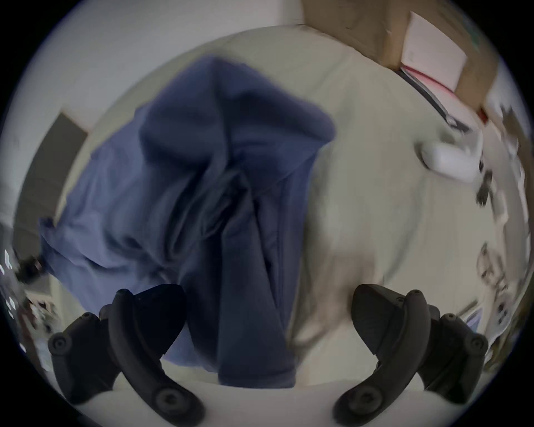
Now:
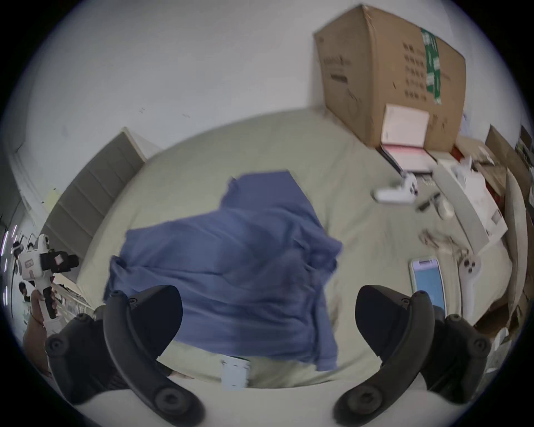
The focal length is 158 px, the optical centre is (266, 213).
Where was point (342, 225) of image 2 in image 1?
[356, 248]
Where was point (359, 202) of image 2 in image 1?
[398, 168]
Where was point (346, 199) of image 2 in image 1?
[367, 156]
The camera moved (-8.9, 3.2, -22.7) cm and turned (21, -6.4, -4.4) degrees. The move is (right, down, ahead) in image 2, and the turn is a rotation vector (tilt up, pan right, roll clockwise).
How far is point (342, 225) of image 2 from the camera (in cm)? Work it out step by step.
Match in image 1: (356, 248)
Lens distortion: too large to triangulate
Depth ≈ 29.3 cm
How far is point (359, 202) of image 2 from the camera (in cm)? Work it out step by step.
Match in image 1: (398, 168)
Lens distortion: too large to triangulate
Depth ≈ 31.5 cm
